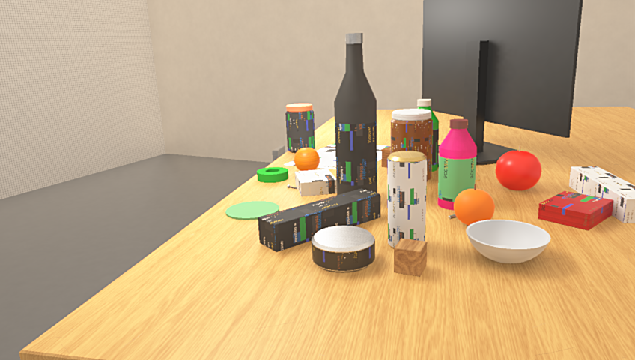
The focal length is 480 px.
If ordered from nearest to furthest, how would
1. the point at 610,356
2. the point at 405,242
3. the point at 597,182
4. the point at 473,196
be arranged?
1. the point at 610,356
2. the point at 405,242
3. the point at 473,196
4. the point at 597,182

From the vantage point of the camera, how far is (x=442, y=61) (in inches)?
52.85

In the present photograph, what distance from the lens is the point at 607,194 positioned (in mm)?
790

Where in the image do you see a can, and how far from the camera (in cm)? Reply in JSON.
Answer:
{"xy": [343, 249], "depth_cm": 61.0}

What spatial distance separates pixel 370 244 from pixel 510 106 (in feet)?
2.154

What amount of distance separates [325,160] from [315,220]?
0.525 m

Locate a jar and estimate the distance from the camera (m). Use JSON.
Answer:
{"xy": [299, 127], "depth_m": 1.315}

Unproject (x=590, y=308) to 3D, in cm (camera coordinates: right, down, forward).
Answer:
(29.1, 13.7, 51.5)

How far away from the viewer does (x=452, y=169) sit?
0.816m

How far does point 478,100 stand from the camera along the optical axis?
117.6cm

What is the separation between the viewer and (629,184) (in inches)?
31.57

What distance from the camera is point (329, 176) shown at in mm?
974

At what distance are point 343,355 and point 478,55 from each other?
0.909 meters

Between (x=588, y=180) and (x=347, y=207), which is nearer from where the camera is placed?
(x=347, y=207)

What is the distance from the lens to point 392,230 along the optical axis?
0.676 m

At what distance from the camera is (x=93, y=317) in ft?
1.767

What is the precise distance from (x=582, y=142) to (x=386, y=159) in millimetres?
596

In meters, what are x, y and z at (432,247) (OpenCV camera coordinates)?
(0.164, 0.095, 0.687)

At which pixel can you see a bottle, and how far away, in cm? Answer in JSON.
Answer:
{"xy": [456, 163], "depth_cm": 81.1}

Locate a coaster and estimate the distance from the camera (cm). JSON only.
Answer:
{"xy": [251, 210], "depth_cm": 86.6}

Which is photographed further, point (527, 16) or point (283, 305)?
point (527, 16)
